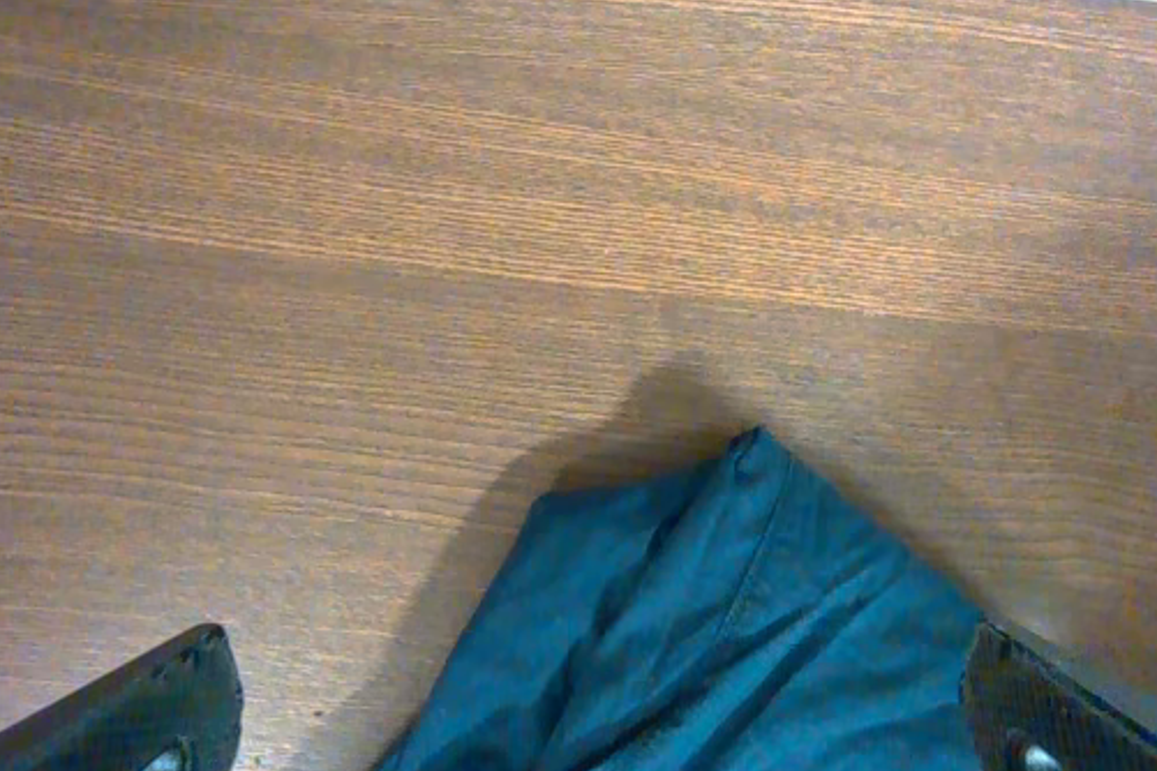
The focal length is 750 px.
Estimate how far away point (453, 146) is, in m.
0.307
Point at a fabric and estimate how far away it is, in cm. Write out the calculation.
Location: (705, 661)
Opposite edges: (472, 622), (978, 617)
Span in pixels = sqrt((978 - 472)^2 + (622 - 617)^2) = 506 px
Actual span: about 20.4 cm
Depth = focal length * actual span / span in pixels = 750 * 20.4 / 506 = 30.2 cm
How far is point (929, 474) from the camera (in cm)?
31.7
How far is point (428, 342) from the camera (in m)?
0.305
